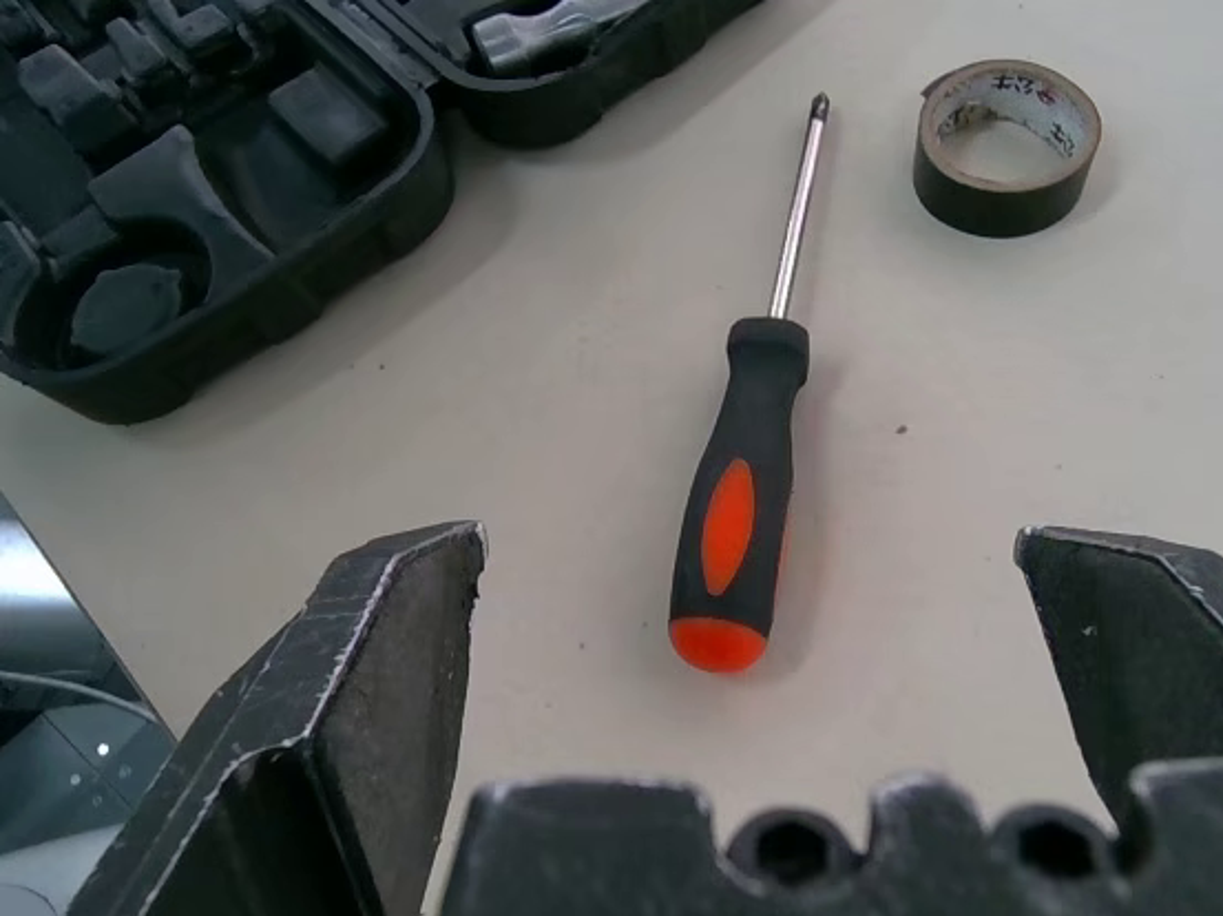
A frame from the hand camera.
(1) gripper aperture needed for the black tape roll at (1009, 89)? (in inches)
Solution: Probably around 2 inches.
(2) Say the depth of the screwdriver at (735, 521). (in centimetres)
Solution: 20 centimetres, roughly.
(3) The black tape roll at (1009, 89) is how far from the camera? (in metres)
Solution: Somewhere near 0.25 metres.
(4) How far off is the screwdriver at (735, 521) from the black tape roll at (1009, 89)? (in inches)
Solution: I get 6 inches.
